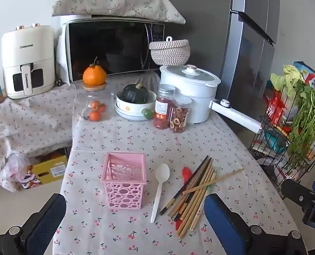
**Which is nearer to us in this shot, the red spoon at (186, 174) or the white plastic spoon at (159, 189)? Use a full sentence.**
In the comparison between the red spoon at (186, 174) and the white plastic spoon at (159, 189), the closer to the camera is the white plastic spoon.

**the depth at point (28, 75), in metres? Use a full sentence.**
From the viewpoint of this photo, point (28, 75) is 0.429 m away.

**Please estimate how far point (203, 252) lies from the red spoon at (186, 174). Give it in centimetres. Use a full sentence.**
The straight-line distance between point (203, 252) and the red spoon at (186, 174) is 20.9 cm.

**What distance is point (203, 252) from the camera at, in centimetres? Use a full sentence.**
Relative to the camera, point (203, 252) sits at a depth of 24.4 cm.

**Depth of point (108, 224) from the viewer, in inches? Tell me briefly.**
The camera sees point (108, 224) at a depth of 10.8 in.

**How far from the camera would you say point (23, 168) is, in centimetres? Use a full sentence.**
The estimated depth of point (23, 168) from the camera is 47.2 cm.

